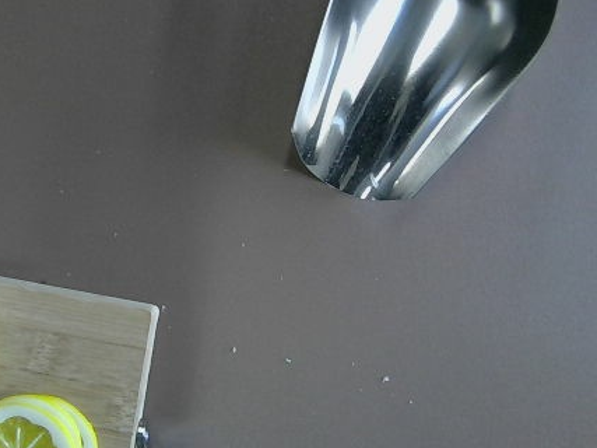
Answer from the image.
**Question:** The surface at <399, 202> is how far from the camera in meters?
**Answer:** 0.342

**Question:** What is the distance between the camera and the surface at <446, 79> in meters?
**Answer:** 0.315

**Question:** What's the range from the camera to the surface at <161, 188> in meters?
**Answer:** 0.336

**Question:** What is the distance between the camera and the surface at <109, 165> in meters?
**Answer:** 0.334

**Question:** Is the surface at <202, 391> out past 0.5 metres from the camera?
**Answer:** no

